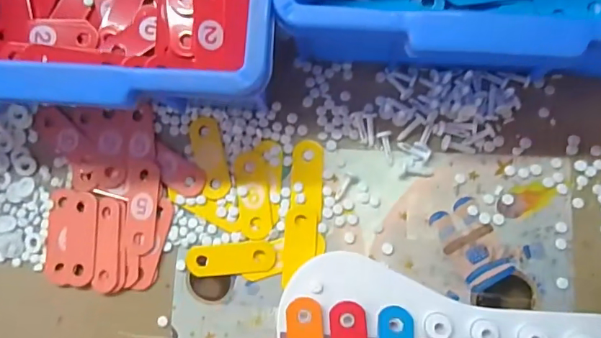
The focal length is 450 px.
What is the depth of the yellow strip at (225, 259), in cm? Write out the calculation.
Edge pixels: (185, 263), (276, 254)
True size ≈ 6.7 cm
Size in the image = sqrt((276 - 185)^2 + (263 - 254)^2) = 91 px
Distance = focal length * true size / size in the image = 450 * 6.7 / 91 = 33.1 cm
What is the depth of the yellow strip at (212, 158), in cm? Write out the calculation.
Edge pixels: (200, 117), (218, 199)
True size ≈ 6.4 cm
Size in the image = sqrt((218 - 200)^2 + (199 - 117)^2) = 84 px
Distance = focal length * true size / size in the image = 450 * 6.4 / 84 = 34.3 cm
